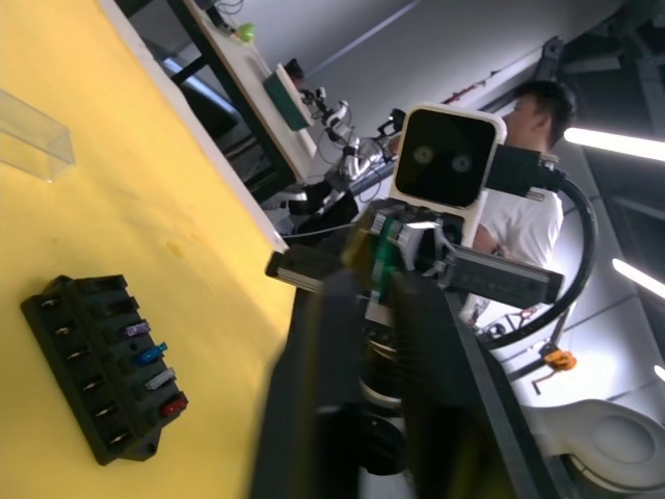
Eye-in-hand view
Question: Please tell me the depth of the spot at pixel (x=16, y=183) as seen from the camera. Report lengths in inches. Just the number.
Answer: 9.3

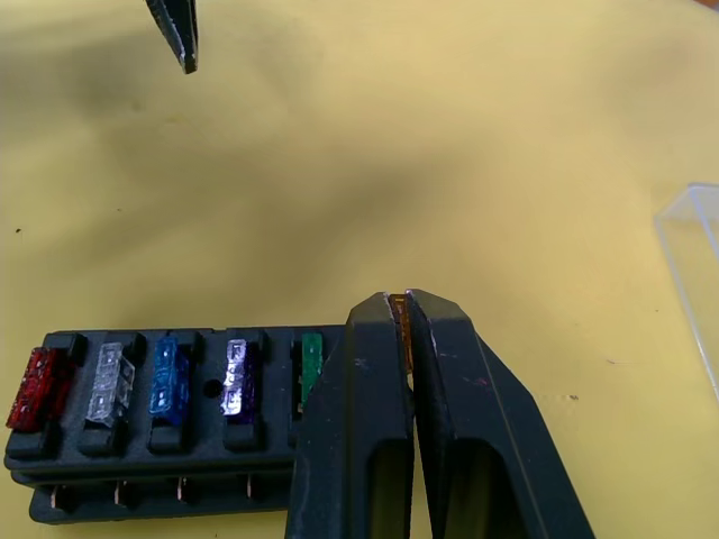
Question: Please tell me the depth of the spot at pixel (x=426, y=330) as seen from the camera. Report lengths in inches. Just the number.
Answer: 3.0

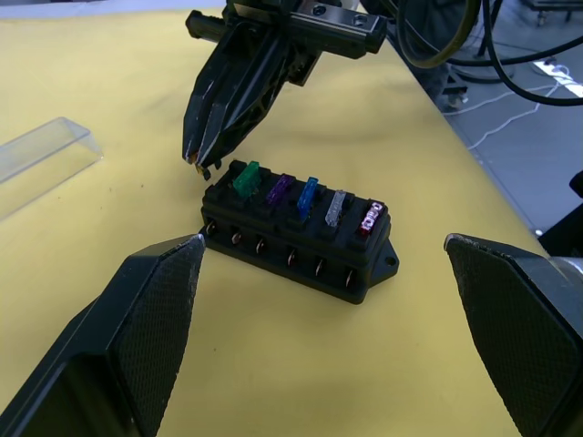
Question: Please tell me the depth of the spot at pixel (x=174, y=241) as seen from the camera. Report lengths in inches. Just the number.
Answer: 3.6

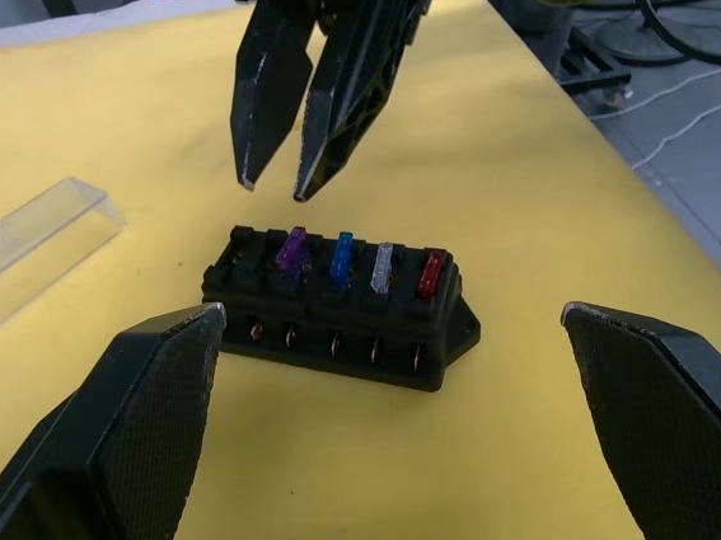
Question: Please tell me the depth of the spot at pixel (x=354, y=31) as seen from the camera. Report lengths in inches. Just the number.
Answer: 5.1

